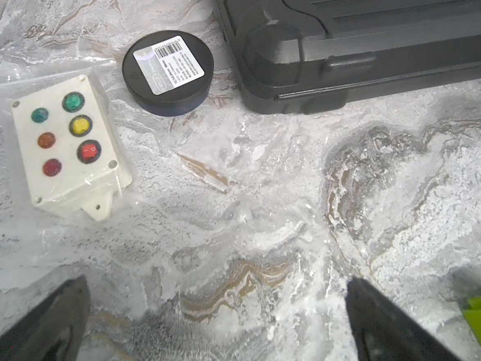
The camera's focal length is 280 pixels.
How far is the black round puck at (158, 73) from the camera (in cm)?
24.9
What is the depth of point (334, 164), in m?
0.232
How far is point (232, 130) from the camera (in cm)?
24.5
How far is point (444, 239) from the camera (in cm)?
20.5
